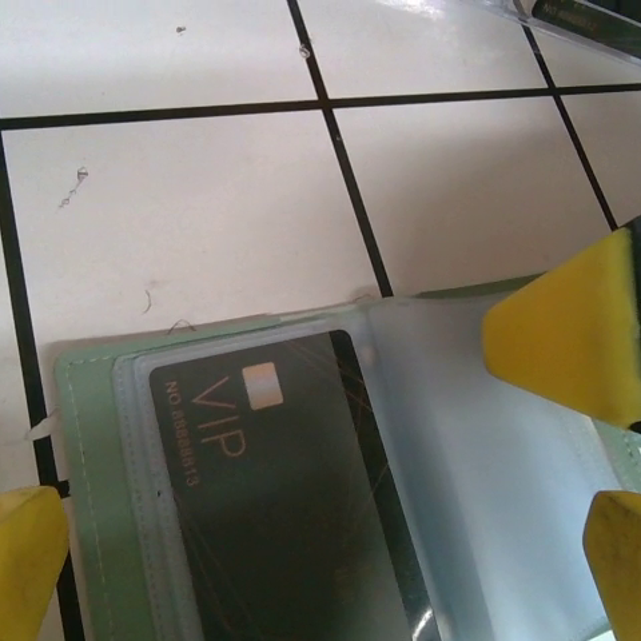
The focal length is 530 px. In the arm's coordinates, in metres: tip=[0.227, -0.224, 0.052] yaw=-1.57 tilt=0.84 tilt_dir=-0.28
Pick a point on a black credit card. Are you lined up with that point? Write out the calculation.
Black credit card: at (301, 554)
Going straight down, the gripper lands at: (278, 513)
Gap right in the image ≈ 0.006 m
Gap up in the image ≈ -0.010 m
Image right, in the arm's axes = (cos(yaw), sin(yaw)) = (cos(-1.57), sin(-1.57)) = (0.001, -1.000)
Image up, in the arm's axes = (-sin(yaw), cos(yaw)) = (1.000, 0.001)
Move = gap right × image right + gap up × image up = 0.006 × (0.001, -1.000) + (-0.010) × (1.000, 0.001) = (-0.010, -0.006) m
Goal = tip + move = (0.227, -0.224) + (-0.010, -0.006) = (0.217, -0.230) m
Length of the move = √((-0.010)² + (-0.006)²) = 0.012 m
Lined up (within 0.02 m)? 0.012 < 0.02, so yes
